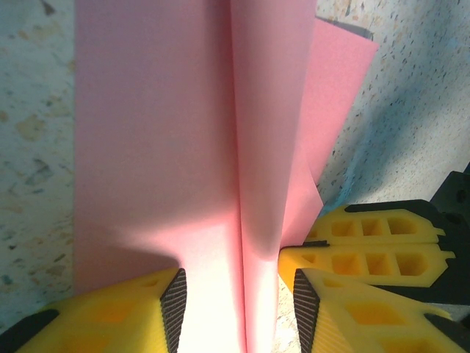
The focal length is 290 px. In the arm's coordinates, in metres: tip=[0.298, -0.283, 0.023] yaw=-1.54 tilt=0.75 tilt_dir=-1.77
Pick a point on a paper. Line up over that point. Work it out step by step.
Paper: at (189, 134)
Going straight down, the gripper lands at: (214, 257)
Gap right in the picture: about -0.004 m
Gap up in the picture: about 0.049 m
Picture right, in the arm's axes = (cos(yaw), sin(yaw)) = (cos(-1.54), sin(-1.54)) = (0.031, -1.000)
Picture up, in the arm's axes = (-sin(yaw), cos(yaw)) = (1.000, 0.031)
Move = gap right * picture right + gap up * picture up = -0.004 * (0.031, -1.000) + 0.049 * (1.000, 0.031) = (0.049, 0.006) m
Target = tip + move = (0.298, -0.283) + (0.049, 0.006) = (0.347, -0.277) m
Length of the move = sqrt(0.049^2 + 0.006^2) = 0.049 m
Lined up to begin with (within 0.02 m)? 0.049 >= 0.02, so no
